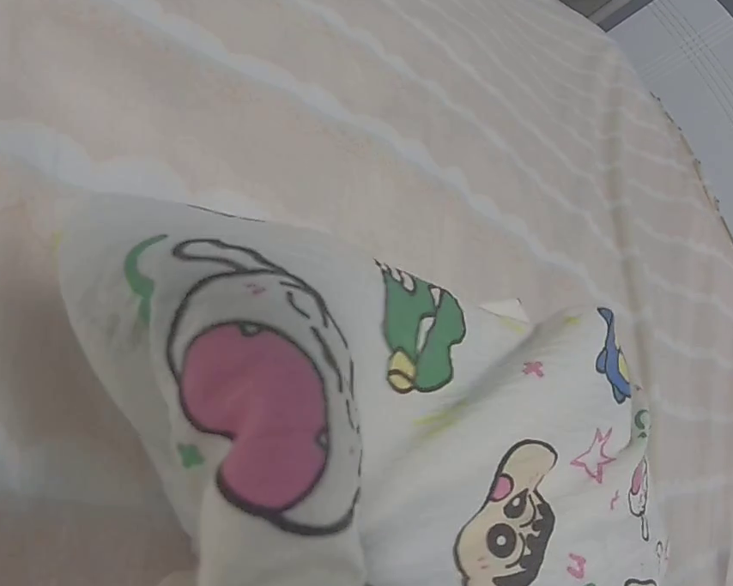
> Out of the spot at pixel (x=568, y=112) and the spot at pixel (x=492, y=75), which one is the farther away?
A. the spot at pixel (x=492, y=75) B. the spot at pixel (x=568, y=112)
B.
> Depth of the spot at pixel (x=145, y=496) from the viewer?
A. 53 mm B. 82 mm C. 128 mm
B.
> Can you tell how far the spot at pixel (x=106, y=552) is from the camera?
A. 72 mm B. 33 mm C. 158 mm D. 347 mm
A.
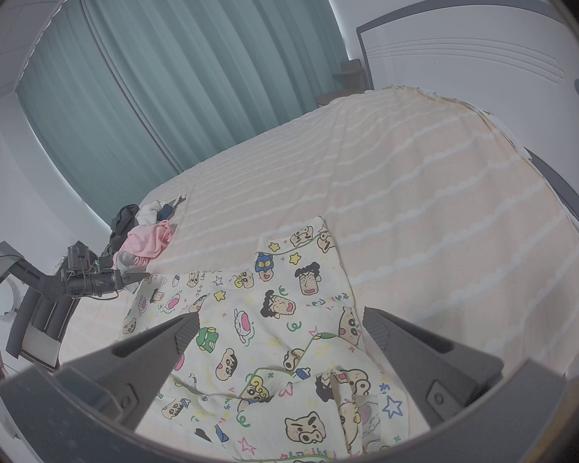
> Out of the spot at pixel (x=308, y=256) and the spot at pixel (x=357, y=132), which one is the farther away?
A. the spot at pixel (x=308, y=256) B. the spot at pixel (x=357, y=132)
B.
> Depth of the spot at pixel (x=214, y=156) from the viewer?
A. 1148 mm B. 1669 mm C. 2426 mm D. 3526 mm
A.
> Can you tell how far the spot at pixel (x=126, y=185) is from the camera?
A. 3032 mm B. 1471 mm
B.
